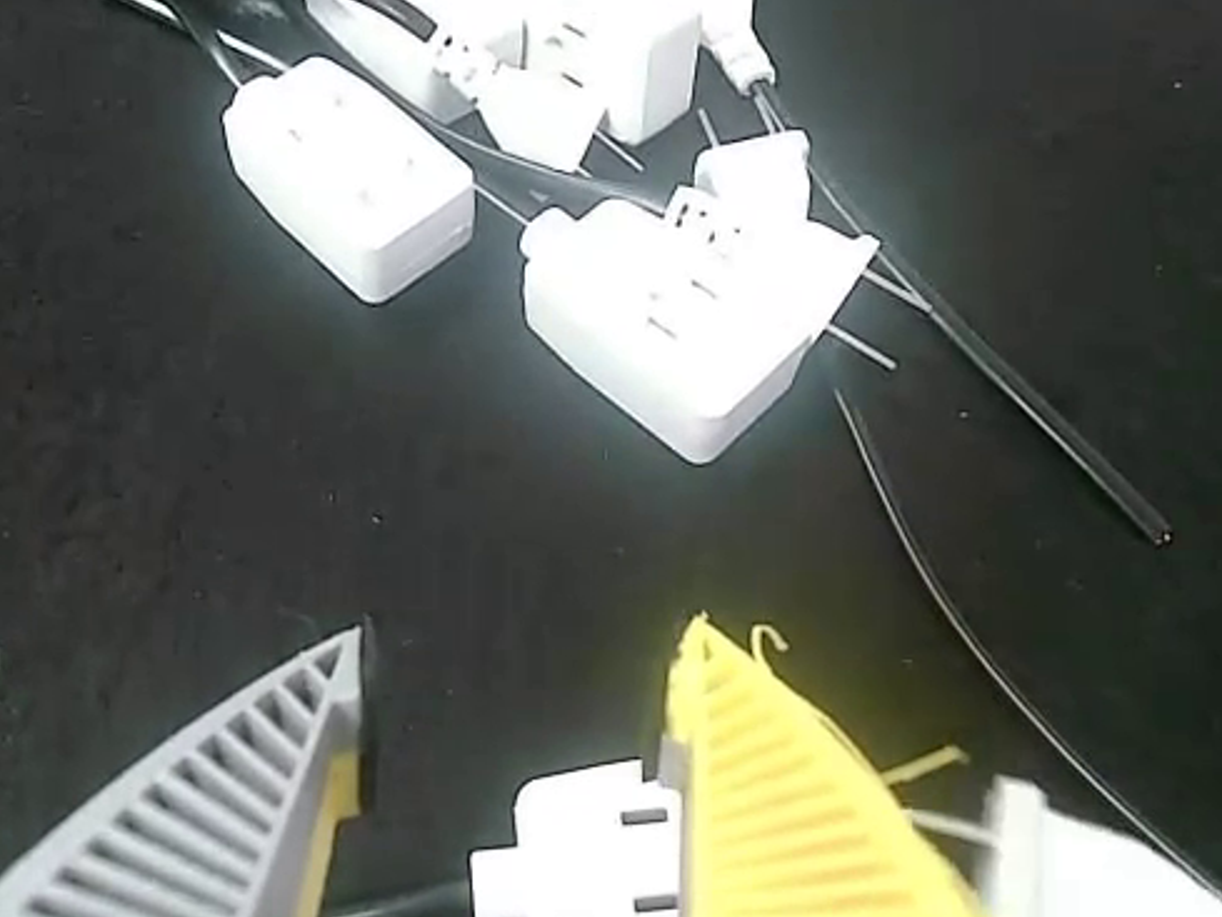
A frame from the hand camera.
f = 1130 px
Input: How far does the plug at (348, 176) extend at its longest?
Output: Roughly 5.5 cm at its longest.
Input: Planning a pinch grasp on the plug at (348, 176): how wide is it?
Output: Roughly 3.3 cm.
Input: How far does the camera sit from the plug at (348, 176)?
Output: The depth is 21.9 cm.
